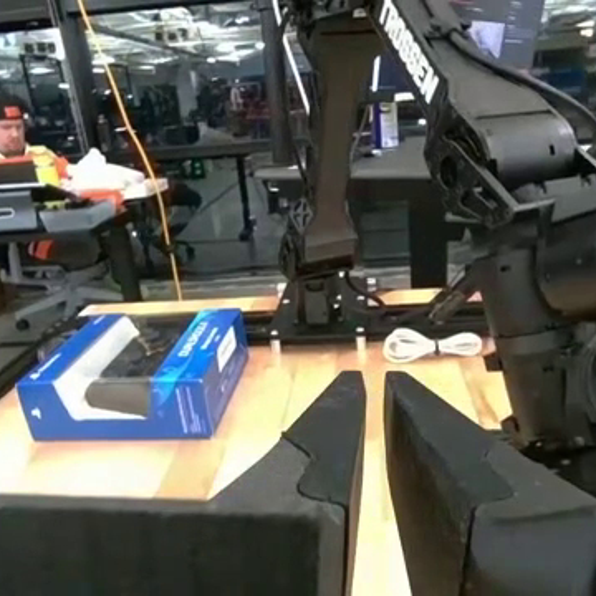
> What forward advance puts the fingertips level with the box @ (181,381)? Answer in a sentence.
In the gripper's forward direction, the gap from the tips to the box @ (181,381) measures 34.0 cm.
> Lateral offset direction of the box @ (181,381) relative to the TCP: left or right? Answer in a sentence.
To line up with the box @ (181,381), the gripper must shift left.
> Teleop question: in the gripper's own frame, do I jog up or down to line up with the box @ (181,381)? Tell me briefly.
It's down.
